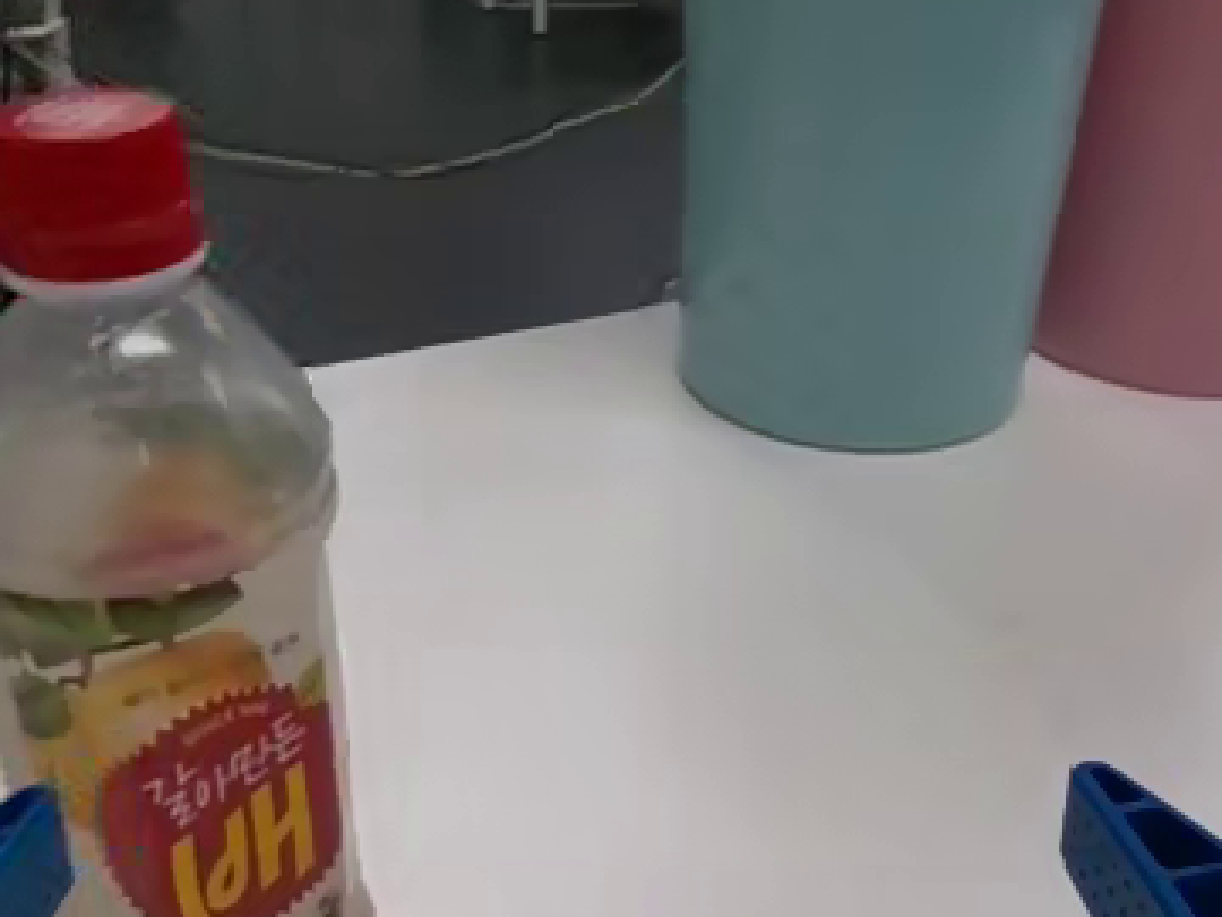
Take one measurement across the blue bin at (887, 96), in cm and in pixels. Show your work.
Physical span: about 14.2 cm
Edges: (690, 127), (1070, 136)
Apparent span = sqrt((1070 - 690)^2 + (136 - 127)^2) = 380 px
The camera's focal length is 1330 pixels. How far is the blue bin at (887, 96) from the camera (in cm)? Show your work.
Distance from the camera = focal length * physical span / apparent span = 1330 * 14.2 / 380 = 49.7 cm
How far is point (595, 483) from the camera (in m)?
0.51
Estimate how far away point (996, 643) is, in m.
0.42
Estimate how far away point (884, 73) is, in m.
0.46
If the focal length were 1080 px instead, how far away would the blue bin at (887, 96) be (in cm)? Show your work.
Distance from the camera = focal length * physical span / apparent span = 1080 * 14.2 / 380 = 40.4 cm
